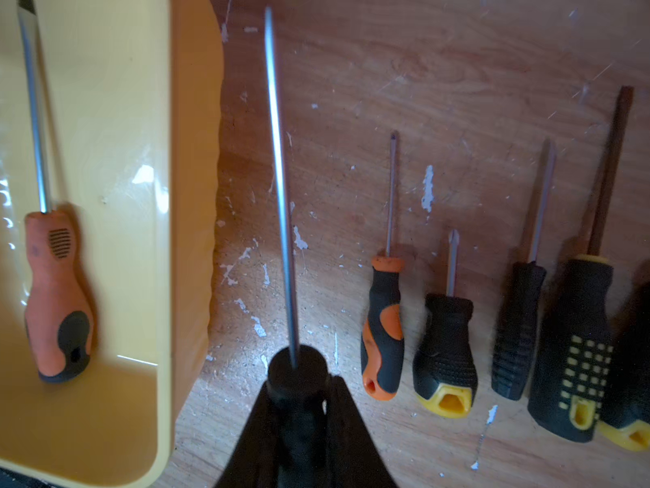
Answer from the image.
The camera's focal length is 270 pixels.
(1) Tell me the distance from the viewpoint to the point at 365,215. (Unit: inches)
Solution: 7.3 inches
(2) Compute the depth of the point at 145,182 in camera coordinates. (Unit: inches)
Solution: 5.7 inches
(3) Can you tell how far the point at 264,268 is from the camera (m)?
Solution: 0.189 metres
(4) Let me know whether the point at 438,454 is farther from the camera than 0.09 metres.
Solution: yes
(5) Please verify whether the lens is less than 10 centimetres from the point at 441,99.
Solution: no
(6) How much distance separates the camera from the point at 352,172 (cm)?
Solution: 18.5 centimetres
